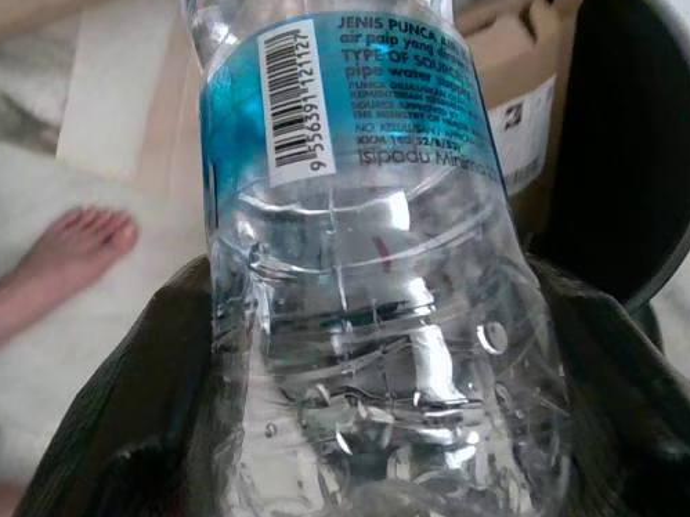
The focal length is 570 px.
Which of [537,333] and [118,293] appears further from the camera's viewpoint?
[118,293]

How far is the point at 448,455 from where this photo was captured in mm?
73

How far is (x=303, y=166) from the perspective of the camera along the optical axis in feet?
0.25

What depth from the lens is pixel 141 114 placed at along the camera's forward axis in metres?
0.69

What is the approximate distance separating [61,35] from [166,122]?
0.19 metres

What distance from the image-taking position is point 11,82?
2.314ft

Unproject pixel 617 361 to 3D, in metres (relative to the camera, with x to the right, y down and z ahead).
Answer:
(0.032, 0.012, 0.067)

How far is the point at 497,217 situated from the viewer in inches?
3.17

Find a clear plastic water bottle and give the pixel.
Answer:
(361, 246)

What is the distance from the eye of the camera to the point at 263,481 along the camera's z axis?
7.7 centimetres

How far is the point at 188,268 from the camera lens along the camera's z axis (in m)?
0.08

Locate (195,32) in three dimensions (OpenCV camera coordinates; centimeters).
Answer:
(-2.8, -4.2, 10.2)

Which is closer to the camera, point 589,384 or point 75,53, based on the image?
point 589,384

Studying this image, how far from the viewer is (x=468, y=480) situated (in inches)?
2.87

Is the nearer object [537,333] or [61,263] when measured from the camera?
[537,333]

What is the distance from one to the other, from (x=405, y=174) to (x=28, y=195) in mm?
750

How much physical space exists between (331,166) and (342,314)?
0.065 ft

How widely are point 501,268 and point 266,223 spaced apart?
33 mm
